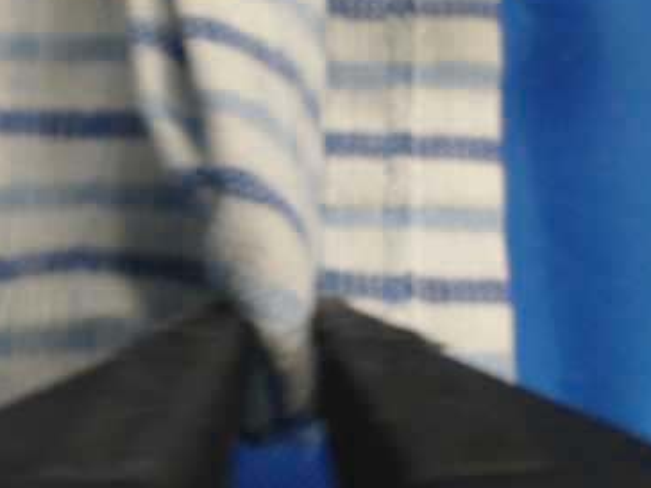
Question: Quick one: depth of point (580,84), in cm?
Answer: The depth is 20.5 centimeters.

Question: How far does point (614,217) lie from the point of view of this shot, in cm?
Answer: That's 19.8 centimeters.

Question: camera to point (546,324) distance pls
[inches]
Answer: That's 7.5 inches.

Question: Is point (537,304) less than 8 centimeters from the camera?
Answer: no

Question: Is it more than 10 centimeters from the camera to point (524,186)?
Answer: yes

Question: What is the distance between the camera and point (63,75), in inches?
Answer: Depth: 7.4 inches.

